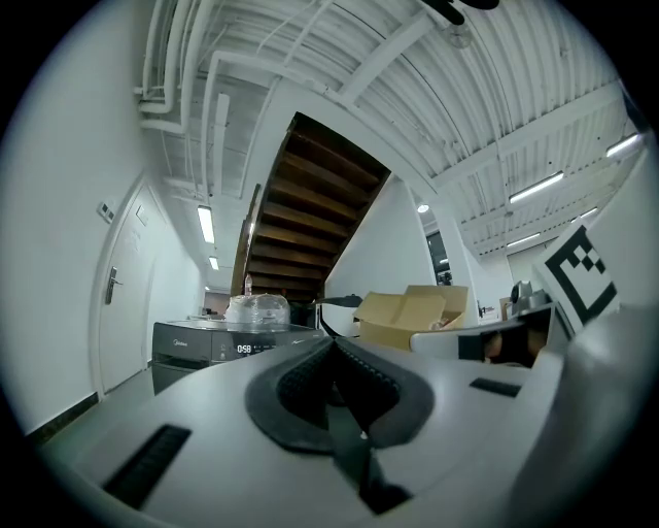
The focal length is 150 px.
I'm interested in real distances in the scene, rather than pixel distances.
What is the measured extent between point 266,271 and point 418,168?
2.269m

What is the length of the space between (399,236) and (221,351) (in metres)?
1.724

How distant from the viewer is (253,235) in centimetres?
156.9

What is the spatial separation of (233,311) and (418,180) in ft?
7.891

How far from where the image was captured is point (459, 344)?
0.087 m

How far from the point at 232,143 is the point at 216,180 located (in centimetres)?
45.9

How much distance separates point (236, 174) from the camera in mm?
1630

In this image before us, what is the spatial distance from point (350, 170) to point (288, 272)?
1.550 meters

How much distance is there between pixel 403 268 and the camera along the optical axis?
59.84 inches

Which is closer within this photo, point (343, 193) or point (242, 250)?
point (343, 193)

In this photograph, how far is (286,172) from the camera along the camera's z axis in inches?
54.68

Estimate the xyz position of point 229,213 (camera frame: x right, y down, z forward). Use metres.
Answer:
(-1.712, -0.826, 2.291)

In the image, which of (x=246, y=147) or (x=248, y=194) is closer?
(x=246, y=147)

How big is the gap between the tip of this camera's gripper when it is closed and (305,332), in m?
0.459

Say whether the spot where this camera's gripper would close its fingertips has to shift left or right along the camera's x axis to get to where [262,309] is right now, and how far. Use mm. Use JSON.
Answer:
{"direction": "left", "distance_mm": 594}

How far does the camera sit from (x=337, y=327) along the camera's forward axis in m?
1.403

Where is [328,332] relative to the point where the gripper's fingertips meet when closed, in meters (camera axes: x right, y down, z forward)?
(-0.024, 0.626, 1.328)

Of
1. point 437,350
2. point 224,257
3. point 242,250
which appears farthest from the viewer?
point 224,257

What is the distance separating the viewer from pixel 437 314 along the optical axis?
67.8cm

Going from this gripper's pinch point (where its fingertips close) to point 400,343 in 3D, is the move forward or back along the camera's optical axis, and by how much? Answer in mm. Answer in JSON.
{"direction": "forward", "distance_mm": 620}

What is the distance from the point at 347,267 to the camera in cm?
220.5

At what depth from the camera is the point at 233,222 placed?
8.180ft

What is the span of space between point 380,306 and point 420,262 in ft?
2.391

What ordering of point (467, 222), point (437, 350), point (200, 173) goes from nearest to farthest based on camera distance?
point (437, 350)
point (200, 173)
point (467, 222)

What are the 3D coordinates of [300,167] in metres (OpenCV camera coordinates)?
(-0.290, -0.910, 1.335)

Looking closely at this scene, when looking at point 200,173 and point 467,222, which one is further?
point 467,222

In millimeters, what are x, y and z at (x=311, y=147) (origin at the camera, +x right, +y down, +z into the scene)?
(-182, -1095, 1279)
